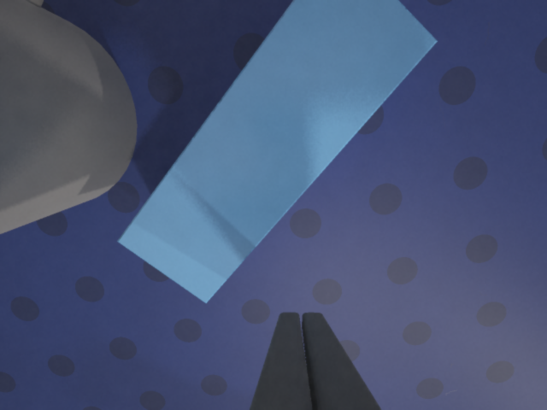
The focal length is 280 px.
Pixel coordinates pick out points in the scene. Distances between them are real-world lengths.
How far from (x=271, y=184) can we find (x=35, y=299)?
6.11 inches

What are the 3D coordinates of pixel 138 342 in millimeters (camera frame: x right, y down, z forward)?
(-78, 80, 162)

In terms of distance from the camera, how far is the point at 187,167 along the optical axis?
9.6 centimetres

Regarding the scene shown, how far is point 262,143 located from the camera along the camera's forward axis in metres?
0.09

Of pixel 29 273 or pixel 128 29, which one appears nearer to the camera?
pixel 128 29

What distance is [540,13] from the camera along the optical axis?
11.6 cm

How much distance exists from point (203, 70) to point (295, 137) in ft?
0.20

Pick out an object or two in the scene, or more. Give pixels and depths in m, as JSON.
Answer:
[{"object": "block", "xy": [274, 135], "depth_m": 0.092}]

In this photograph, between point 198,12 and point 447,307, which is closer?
point 198,12

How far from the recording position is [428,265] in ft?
0.48

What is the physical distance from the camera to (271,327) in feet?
0.52

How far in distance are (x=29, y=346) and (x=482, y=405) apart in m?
0.27

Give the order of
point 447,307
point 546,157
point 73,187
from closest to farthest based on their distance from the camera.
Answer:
point 73,187
point 546,157
point 447,307

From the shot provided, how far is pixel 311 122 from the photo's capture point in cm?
9.1

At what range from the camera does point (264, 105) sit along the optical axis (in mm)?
90

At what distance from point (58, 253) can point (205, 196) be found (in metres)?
0.11

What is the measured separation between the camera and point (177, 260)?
0.10 meters

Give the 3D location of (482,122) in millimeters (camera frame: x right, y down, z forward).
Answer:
(95, -37, 128)
